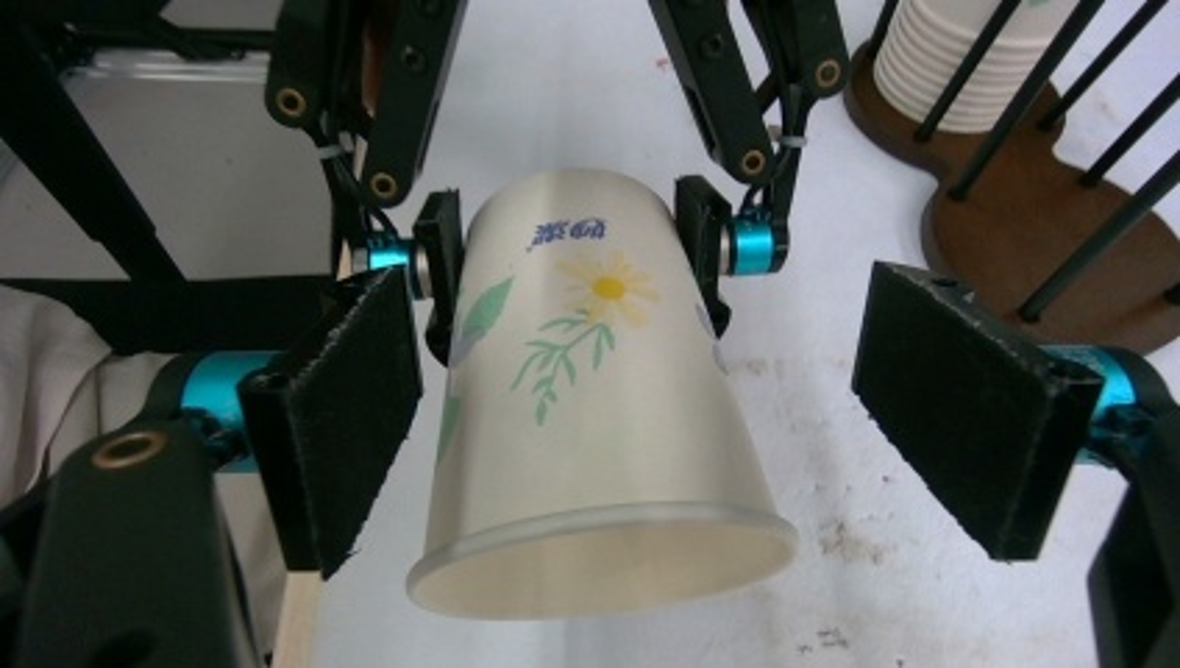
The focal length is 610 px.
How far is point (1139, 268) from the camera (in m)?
0.251
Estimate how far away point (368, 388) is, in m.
0.084
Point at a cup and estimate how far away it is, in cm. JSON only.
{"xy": [599, 418], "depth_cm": 9.1}
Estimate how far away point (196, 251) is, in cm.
104.7
